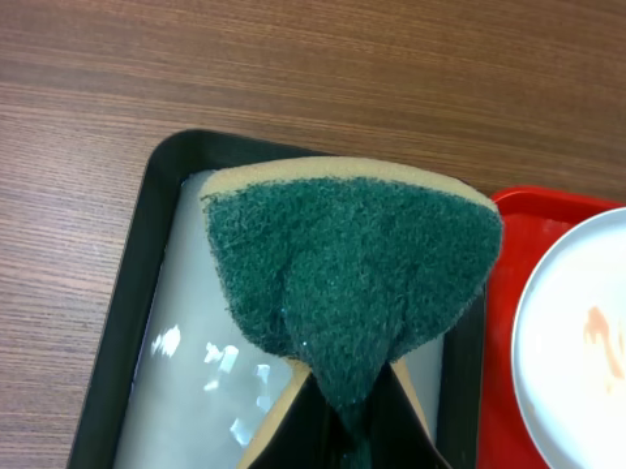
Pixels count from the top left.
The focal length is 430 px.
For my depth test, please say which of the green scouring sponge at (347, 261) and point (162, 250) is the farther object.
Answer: Point (162, 250) lies farther out.
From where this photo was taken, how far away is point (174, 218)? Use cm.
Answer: Estimated at 26.2 cm.
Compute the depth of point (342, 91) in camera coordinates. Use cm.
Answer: 29.4 cm or so.
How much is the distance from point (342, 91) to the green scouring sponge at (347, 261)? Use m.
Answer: It comes to 0.244 m.
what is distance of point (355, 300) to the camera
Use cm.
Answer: Somewhere near 7.6 cm.
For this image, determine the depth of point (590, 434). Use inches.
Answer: 9.6 in or so.
